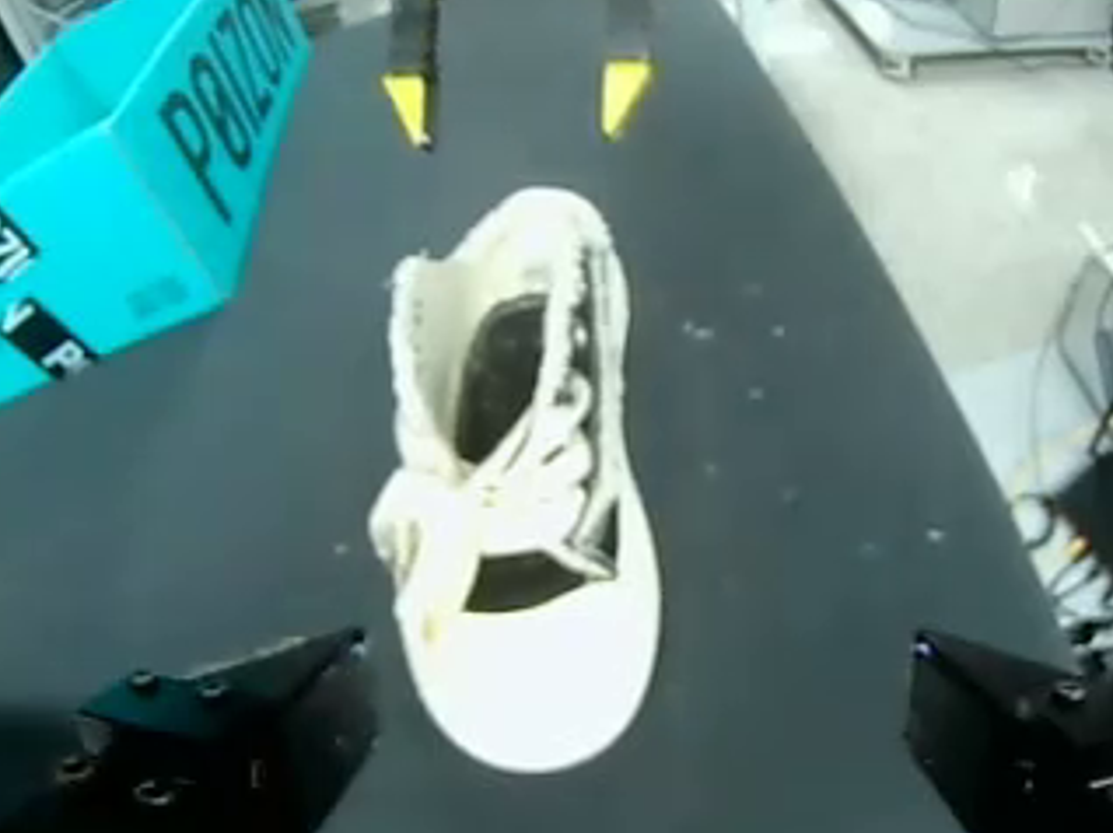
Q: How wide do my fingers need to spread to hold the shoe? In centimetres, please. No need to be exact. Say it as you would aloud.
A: nine centimetres
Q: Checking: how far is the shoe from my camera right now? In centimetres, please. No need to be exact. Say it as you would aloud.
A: twenty-three centimetres
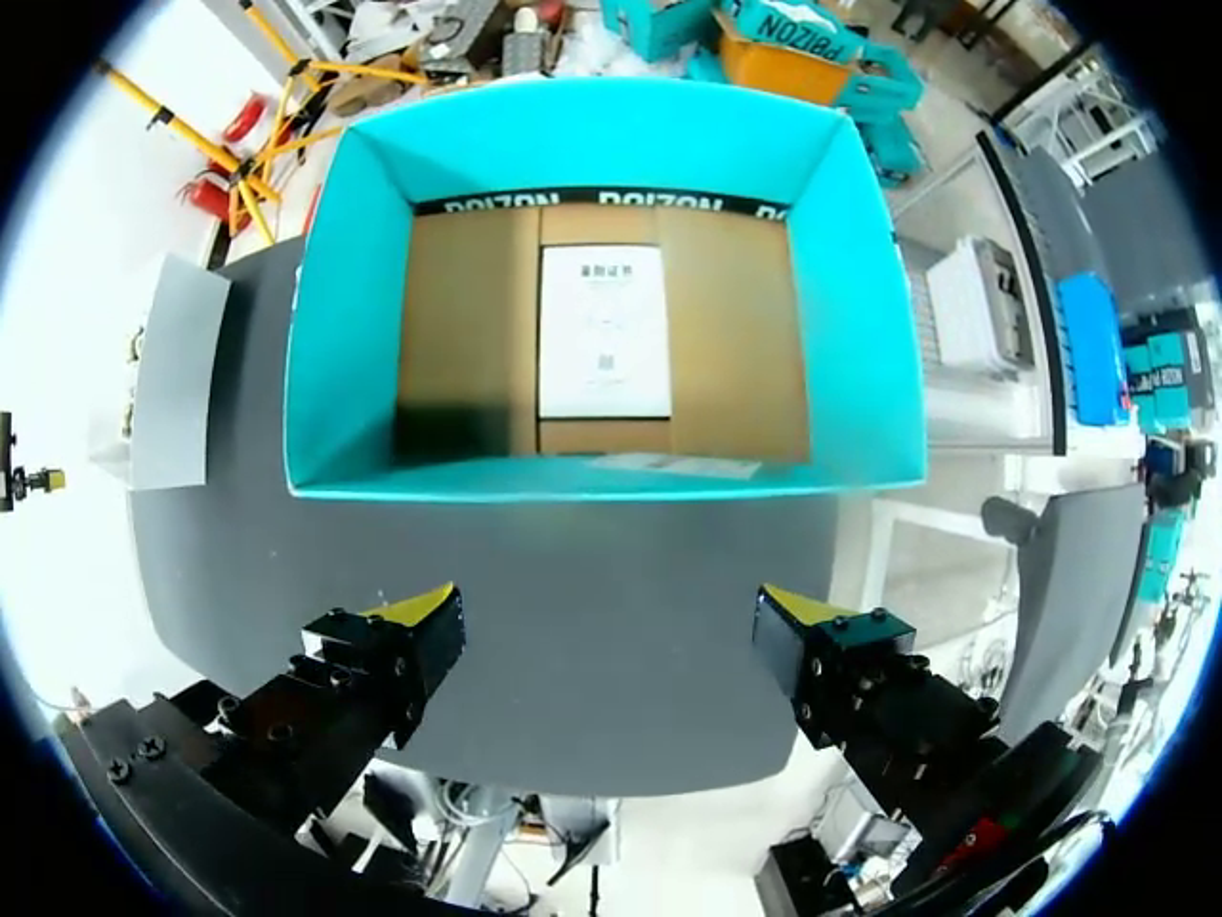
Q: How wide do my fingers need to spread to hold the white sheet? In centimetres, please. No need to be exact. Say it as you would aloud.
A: eleven centimetres
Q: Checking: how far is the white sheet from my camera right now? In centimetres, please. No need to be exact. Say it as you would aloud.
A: thirty-five centimetres
